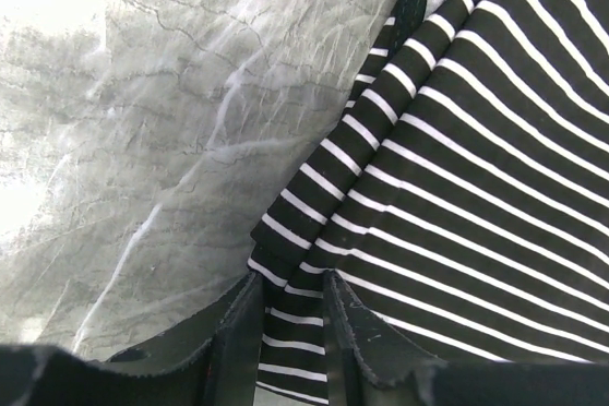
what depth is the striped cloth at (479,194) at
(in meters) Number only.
0.160
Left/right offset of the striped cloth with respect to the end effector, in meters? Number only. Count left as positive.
-0.069
